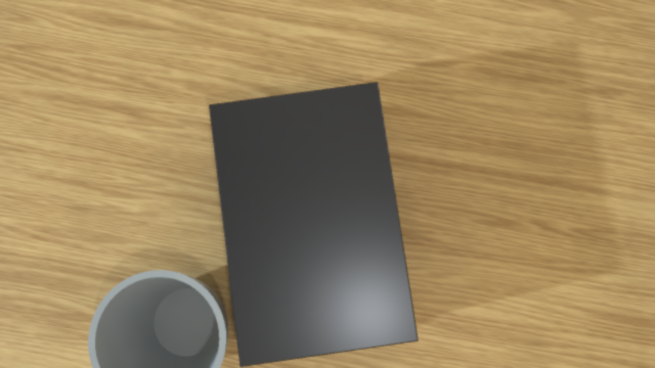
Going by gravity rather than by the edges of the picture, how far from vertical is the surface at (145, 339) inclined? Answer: 13°
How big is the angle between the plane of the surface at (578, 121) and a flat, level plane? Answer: 0°
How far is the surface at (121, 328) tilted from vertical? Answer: 11°
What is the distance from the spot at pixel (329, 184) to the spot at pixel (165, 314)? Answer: 16 centimetres
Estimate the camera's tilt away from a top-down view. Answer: 6°
